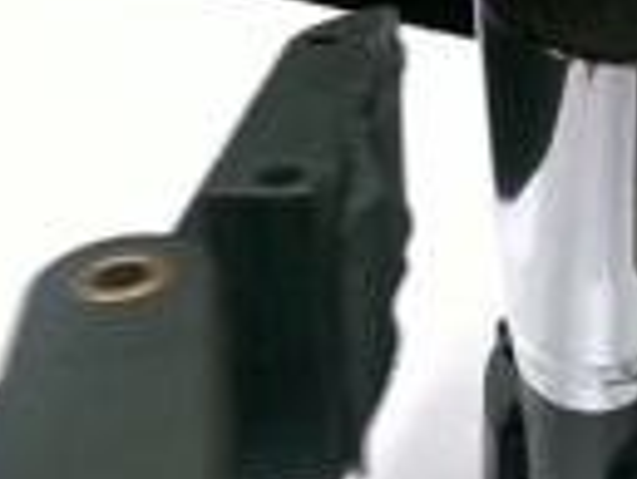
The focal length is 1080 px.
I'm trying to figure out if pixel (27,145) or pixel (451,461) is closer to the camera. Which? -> pixel (451,461)
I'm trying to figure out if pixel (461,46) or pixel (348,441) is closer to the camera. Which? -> pixel (348,441)
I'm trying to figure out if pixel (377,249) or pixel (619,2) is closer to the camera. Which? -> pixel (619,2)
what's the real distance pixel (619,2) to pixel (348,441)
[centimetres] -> 4.1 centimetres
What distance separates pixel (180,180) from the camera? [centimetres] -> 41.8 centimetres
